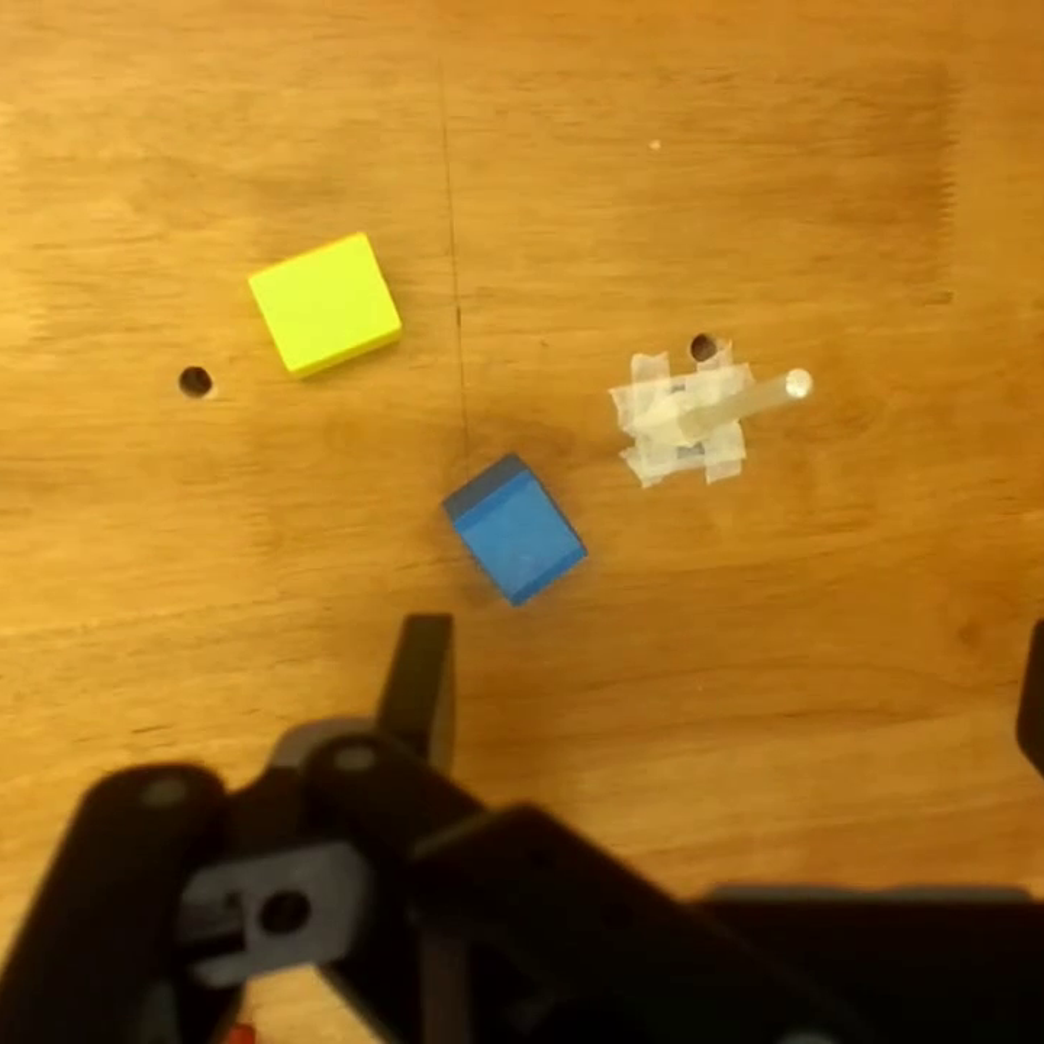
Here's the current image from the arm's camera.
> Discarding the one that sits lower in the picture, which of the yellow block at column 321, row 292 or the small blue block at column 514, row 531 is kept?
the yellow block
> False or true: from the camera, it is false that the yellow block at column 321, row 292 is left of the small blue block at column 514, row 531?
false
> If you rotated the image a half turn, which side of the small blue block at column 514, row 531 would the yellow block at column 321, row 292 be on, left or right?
right
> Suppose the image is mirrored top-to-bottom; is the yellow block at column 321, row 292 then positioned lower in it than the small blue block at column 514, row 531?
yes
